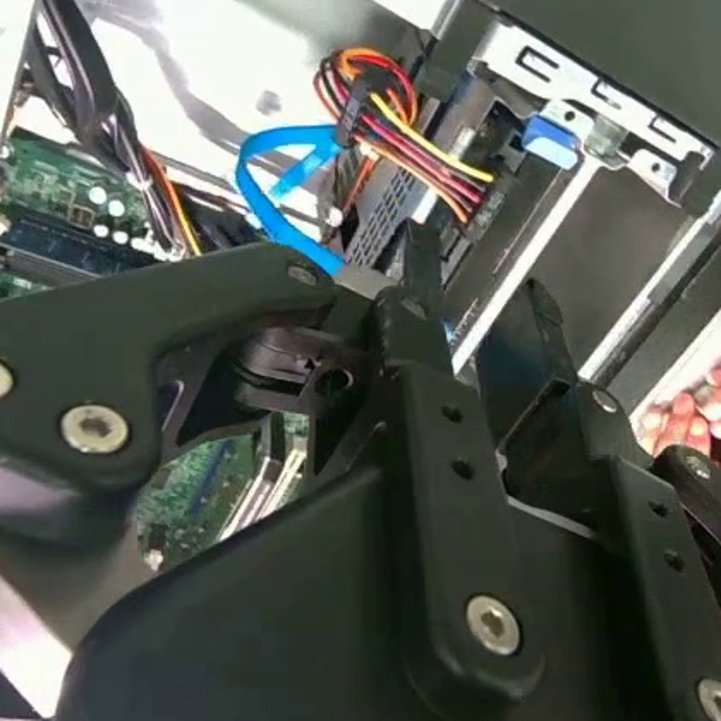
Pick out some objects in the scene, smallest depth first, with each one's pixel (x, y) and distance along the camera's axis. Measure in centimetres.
1. metal drive bracket: [514, 54]; 17.8 cm
2. multicolored power cable: [366, 86]; 19.7 cm
3. green circuit board: [201, 490]; 44.2 cm

